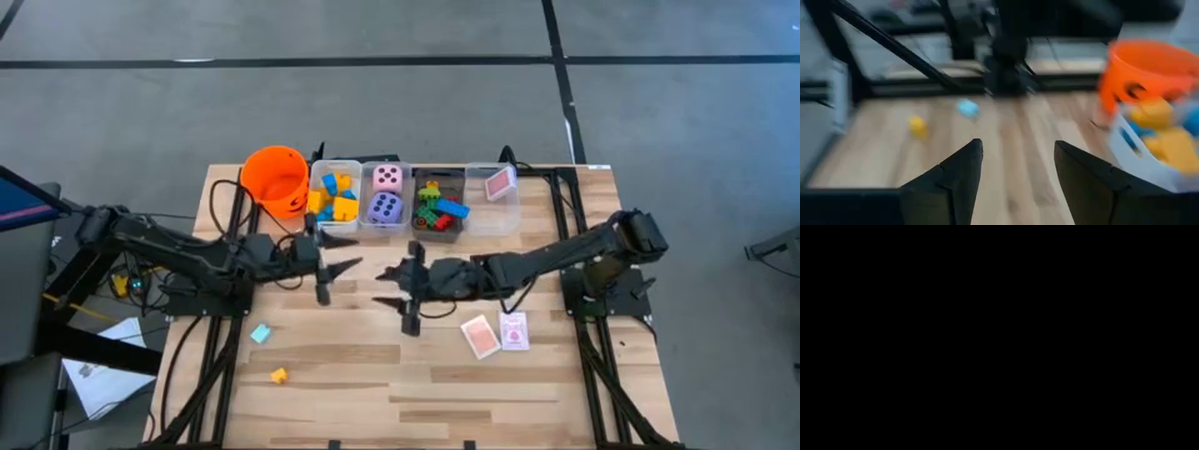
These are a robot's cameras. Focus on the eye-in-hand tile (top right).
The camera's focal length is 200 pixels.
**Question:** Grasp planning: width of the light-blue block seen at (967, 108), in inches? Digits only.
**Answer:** 2.0

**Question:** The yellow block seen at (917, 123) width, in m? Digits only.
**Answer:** 0.031

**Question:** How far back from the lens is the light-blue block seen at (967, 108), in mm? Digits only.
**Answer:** 461

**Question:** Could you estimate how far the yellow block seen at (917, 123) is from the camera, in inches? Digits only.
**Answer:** 15.6

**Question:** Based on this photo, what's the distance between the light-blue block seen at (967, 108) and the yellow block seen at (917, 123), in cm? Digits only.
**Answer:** 11.3

